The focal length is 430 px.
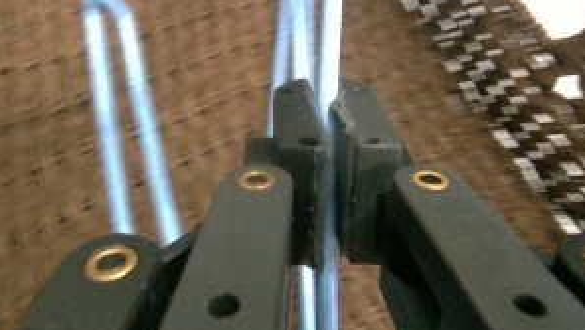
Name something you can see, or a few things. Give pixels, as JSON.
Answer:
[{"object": "light blue hanger", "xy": [327, 66]}]

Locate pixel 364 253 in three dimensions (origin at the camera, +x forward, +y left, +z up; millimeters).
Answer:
(90, -15, -19)

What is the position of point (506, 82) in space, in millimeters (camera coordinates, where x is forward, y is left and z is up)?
(217, -109, 42)

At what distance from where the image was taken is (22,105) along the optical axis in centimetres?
19.1

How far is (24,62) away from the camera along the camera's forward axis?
0.20 meters

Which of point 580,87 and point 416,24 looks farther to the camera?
point 416,24

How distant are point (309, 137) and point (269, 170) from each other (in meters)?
0.01

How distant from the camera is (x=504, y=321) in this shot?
5.1cm

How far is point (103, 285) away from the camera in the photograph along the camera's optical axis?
0.190 feet

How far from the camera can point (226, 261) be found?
0.06 metres

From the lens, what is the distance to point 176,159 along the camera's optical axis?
19.8cm

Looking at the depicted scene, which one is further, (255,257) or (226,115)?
(226,115)

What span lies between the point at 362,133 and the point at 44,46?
184mm

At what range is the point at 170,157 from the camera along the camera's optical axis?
0.20m

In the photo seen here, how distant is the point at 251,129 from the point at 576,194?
0.526ft

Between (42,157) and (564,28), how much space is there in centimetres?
23.4

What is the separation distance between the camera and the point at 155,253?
6.4cm

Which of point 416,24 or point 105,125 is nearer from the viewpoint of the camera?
point 105,125
